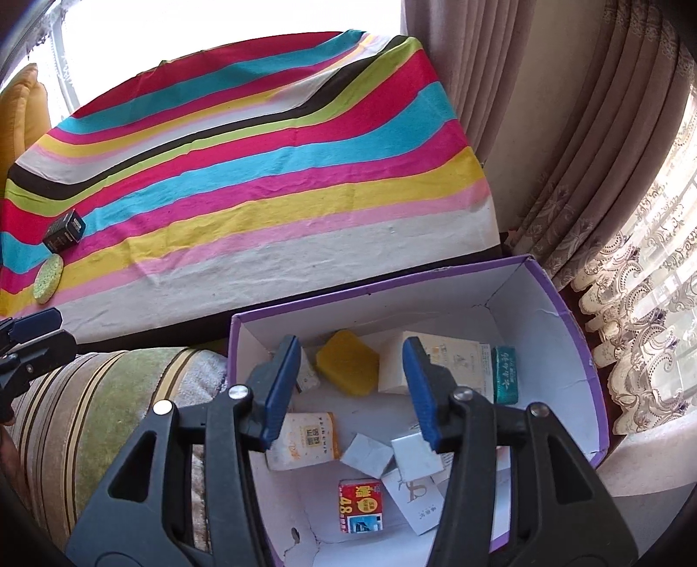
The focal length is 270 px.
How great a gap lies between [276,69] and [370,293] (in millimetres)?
557

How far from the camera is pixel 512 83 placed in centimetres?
41.0

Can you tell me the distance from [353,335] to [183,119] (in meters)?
0.567

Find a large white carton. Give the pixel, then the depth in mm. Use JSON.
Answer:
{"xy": [453, 361], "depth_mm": 230}

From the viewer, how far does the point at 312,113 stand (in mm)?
402

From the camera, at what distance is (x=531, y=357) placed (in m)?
0.256

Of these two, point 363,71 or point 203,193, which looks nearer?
point 203,193

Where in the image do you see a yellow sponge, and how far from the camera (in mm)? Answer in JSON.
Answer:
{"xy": [347, 368], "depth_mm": 256}

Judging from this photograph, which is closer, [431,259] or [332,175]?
[431,259]

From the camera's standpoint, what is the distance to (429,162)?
1.025 ft

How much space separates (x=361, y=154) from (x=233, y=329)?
0.268 meters

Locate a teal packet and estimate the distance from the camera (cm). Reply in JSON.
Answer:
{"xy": [505, 373], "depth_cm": 25.3}

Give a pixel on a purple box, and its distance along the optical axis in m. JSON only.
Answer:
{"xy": [573, 333], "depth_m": 0.198}

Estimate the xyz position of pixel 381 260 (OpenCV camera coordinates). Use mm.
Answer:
(26, -10, 236)

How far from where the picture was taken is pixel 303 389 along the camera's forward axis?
248mm

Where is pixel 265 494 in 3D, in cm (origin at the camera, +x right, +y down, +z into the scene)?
(-6.6, 16.9, 14.4)

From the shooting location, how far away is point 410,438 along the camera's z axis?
0.175m

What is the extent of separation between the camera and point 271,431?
0.223 ft

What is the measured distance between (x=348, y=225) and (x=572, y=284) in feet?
3.399

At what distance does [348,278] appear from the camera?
8.85 inches

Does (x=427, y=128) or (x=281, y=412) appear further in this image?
(x=427, y=128)
